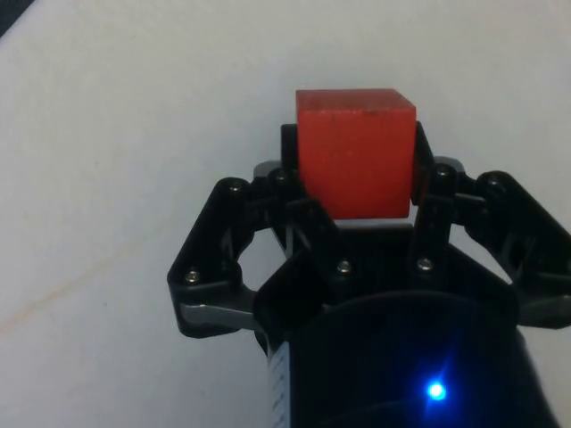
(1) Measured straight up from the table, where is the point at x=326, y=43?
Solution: Its height is 0.0 inches.
